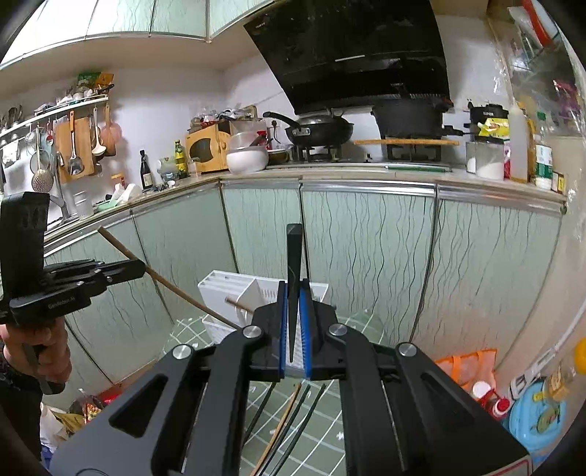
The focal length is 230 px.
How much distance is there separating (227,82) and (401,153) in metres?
1.497

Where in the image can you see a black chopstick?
[294,278]

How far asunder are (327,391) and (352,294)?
1.595 ft

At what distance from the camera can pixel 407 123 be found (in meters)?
0.662

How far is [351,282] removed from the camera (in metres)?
0.780

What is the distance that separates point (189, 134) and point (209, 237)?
0.820m

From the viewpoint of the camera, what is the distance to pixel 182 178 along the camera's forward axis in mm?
1322

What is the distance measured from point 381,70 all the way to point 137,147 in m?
1.428

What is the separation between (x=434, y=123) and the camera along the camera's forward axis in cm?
62.7

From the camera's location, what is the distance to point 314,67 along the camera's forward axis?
0.910 m

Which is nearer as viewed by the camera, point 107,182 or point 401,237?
point 401,237

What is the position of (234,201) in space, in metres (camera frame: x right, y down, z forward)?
(-0.255, -0.147, 1.001)

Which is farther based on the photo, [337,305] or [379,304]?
[337,305]

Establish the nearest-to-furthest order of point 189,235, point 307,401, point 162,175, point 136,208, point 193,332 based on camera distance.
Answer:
point 307,401 → point 193,332 → point 136,208 → point 189,235 → point 162,175

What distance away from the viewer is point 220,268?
110.2 cm

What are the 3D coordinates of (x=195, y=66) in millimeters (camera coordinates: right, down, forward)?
(-735, -1281, 1256)

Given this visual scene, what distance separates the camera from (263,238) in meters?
0.977

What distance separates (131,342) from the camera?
0.703 m
